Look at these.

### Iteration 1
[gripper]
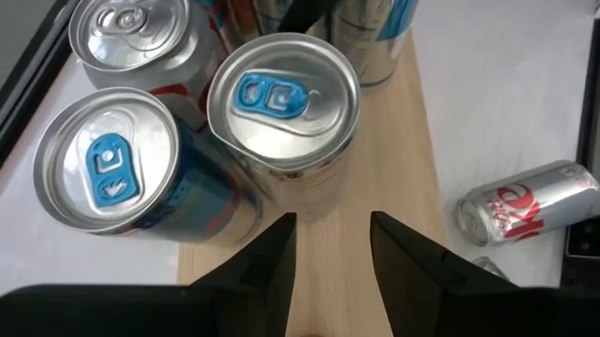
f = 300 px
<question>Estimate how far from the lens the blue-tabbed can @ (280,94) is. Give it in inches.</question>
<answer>about 4.0 inches</answer>
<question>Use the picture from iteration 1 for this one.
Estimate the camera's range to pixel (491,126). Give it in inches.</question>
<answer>about 15.0 inches</answer>

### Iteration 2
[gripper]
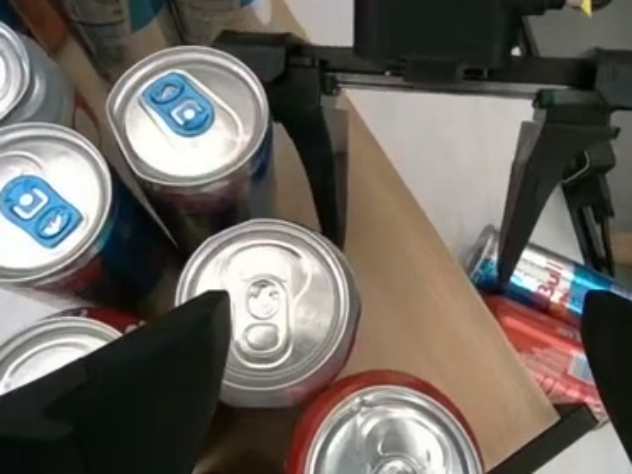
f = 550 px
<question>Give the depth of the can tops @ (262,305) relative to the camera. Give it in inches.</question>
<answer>about 6.4 inches</answer>
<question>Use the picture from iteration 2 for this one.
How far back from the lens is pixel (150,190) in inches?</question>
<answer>about 7.2 inches</answer>
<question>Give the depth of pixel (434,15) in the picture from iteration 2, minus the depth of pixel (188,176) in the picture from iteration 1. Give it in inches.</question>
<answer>1.8 inches</answer>
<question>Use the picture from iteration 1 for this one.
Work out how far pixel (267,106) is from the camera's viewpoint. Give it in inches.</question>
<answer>about 4.0 inches</answer>
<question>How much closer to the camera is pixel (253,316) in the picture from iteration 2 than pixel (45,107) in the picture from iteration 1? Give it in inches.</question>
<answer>11.0 inches</answer>
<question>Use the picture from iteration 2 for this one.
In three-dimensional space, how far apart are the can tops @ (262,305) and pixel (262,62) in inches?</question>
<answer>about 4.2 inches</answer>
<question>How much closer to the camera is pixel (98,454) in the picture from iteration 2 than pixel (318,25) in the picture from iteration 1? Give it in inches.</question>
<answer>5.1 inches</answer>
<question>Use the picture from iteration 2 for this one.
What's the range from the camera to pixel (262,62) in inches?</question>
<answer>about 8.7 inches</answer>
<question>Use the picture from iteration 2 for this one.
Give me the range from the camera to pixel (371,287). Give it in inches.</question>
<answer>about 11.9 inches</answer>
